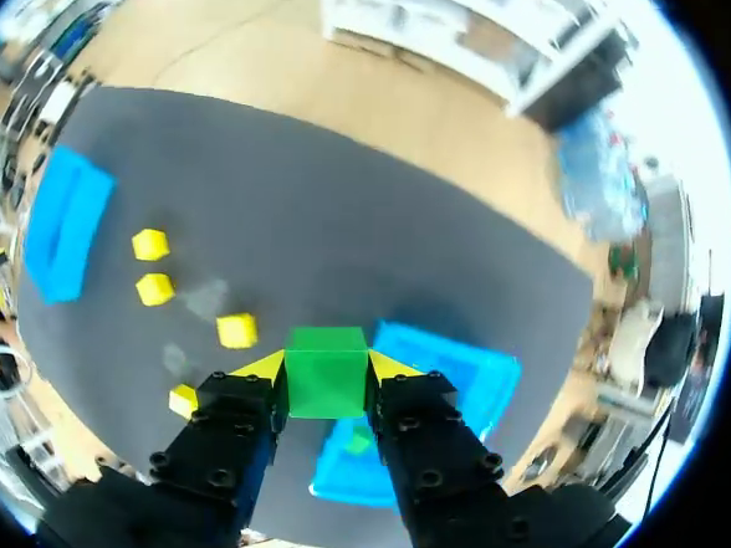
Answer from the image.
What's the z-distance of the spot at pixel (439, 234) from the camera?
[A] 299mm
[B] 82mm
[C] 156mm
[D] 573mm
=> [A] 299mm
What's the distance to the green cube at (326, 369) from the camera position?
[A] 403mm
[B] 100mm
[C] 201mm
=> [B] 100mm
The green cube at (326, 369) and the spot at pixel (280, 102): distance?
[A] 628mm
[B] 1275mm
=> [B] 1275mm
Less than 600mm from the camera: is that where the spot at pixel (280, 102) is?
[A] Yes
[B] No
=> [B] No
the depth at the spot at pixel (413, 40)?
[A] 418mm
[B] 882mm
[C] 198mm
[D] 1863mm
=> [B] 882mm
